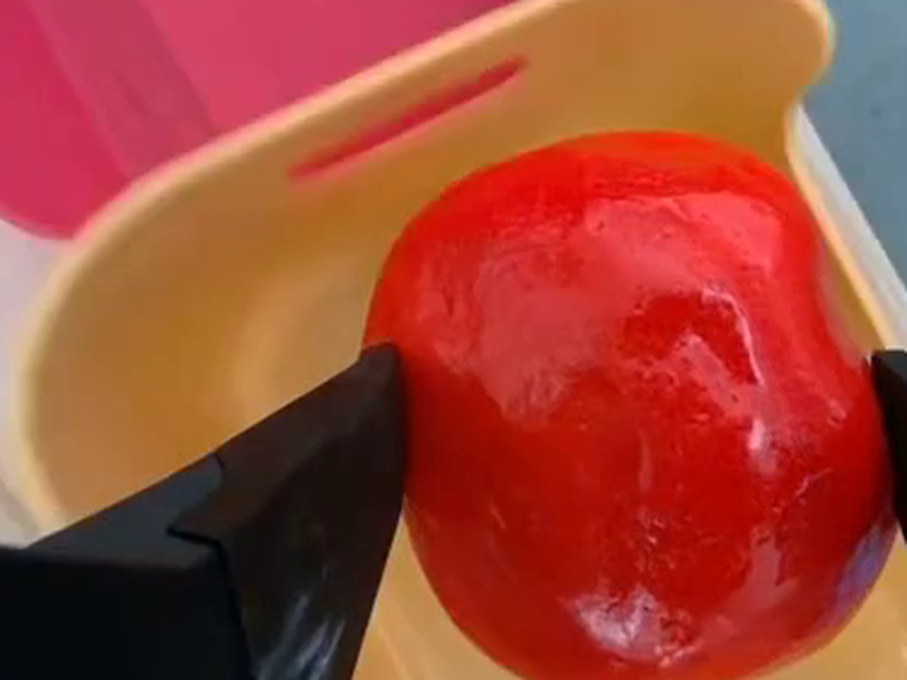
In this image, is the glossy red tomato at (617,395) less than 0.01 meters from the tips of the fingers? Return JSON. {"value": false}
